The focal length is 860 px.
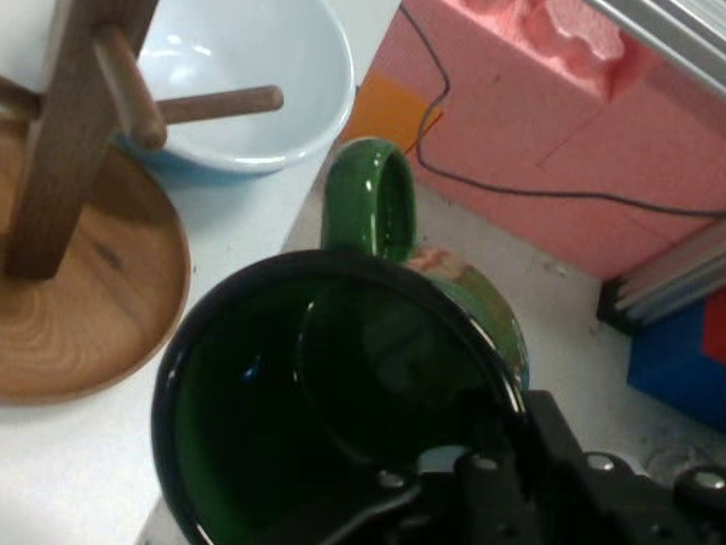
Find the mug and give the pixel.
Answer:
(331, 405)

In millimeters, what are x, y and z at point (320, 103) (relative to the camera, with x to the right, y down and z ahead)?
(-24, -93, 476)

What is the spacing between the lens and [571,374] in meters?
1.284

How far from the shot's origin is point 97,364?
41.1cm

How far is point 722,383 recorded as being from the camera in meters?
1.232

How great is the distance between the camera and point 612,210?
3.927 ft

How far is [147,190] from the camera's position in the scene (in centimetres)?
45.5

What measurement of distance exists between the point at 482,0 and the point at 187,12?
555mm

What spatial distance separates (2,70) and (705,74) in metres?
0.679

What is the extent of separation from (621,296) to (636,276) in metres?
0.038

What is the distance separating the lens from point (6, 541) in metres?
0.373

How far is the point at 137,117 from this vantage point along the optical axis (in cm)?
24.4

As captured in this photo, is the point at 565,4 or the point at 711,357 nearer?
the point at 565,4

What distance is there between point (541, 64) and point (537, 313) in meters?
0.426

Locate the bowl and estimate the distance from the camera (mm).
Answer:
(260, 62), 508 mm

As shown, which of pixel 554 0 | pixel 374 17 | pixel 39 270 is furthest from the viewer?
pixel 554 0

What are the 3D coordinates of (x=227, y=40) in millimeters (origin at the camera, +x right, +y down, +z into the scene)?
(-79, -136, 509)

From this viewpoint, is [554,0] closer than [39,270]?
No

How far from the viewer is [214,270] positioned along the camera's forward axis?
46.8cm
